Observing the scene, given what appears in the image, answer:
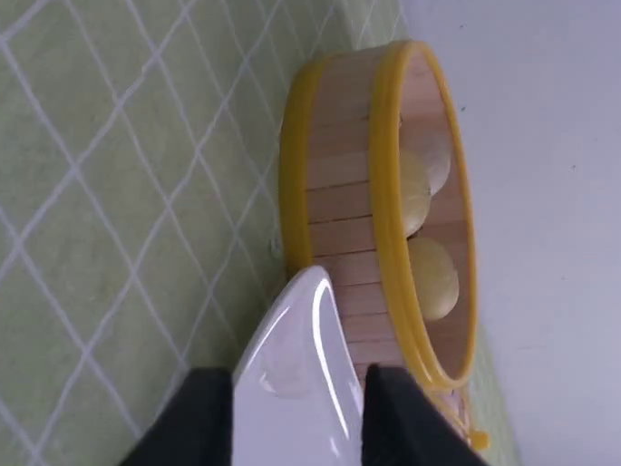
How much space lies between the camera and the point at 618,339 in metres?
1.03

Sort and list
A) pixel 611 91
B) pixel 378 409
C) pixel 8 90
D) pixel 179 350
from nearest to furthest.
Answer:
pixel 378 409 → pixel 8 90 → pixel 179 350 → pixel 611 91

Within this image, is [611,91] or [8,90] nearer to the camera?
[8,90]

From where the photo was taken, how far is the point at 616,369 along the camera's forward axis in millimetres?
1062

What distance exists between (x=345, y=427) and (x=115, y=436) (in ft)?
0.75

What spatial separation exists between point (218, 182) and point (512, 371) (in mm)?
816

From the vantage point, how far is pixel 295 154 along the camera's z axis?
0.46m

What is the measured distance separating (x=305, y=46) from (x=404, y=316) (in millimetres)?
188

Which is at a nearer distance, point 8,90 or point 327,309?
point 8,90

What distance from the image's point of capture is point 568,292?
1006 mm

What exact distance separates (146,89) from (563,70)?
61.9 cm

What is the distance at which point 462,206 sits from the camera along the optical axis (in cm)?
61.8

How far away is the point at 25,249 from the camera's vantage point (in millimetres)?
238

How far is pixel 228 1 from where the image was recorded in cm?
41.1

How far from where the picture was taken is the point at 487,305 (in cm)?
104.6

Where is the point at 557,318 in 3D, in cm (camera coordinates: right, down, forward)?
(30.4, 10.6, 103.5)

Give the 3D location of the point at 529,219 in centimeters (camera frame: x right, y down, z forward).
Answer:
(25.1, -1.5, 95.6)

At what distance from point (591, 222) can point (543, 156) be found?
0.335ft

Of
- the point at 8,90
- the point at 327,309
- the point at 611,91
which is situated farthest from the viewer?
the point at 611,91

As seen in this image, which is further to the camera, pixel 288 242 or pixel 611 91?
pixel 611 91

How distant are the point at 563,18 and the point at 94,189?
25.47 inches

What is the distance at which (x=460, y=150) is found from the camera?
607 millimetres

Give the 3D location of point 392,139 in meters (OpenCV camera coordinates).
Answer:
(0.044, -0.050, 0.437)
